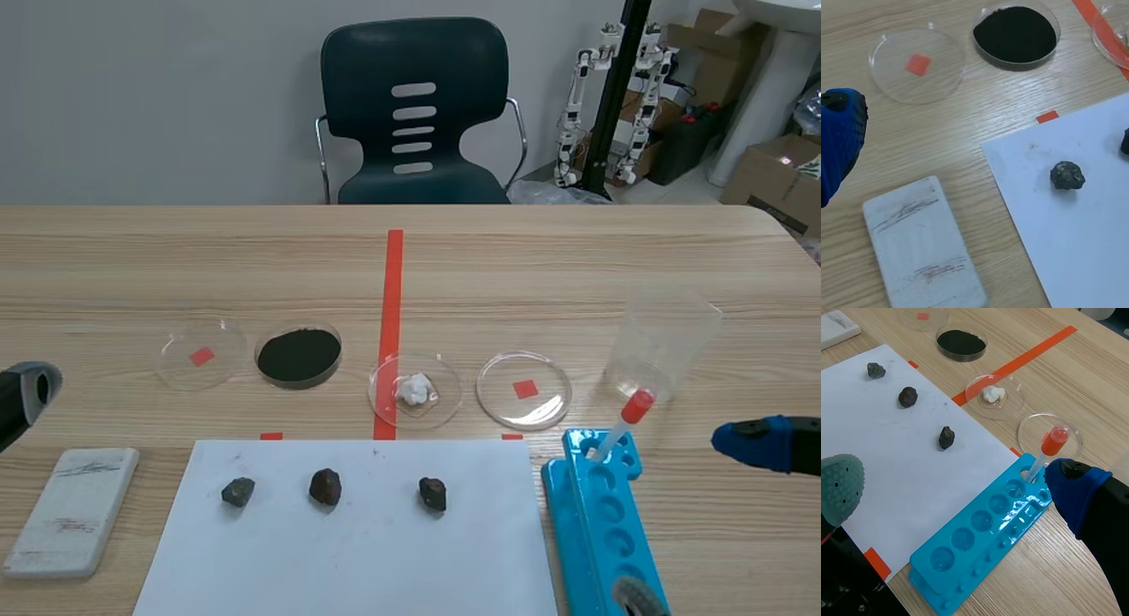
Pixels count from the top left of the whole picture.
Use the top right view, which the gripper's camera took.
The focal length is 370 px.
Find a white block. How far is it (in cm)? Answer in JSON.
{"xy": [923, 258], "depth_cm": 25.8}
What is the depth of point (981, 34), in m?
0.38
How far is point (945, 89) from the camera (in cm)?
34.3
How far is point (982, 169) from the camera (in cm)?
30.5
